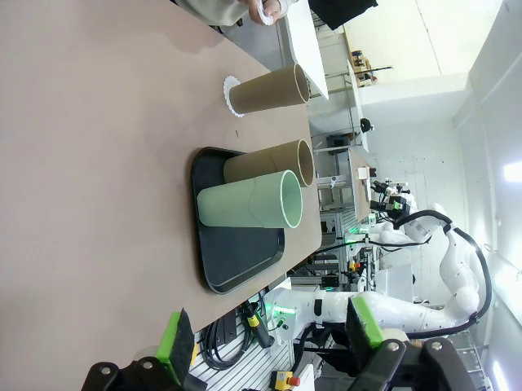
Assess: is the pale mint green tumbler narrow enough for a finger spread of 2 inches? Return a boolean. false
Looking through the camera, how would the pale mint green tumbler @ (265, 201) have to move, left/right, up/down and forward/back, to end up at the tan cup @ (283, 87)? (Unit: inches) right 1.4 inches, up 8.6 inches and forward 5.3 inches
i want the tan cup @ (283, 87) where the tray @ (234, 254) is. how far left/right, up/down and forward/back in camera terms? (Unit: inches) left 3.8 inches, down 12.8 inches and forward 1.1 inches
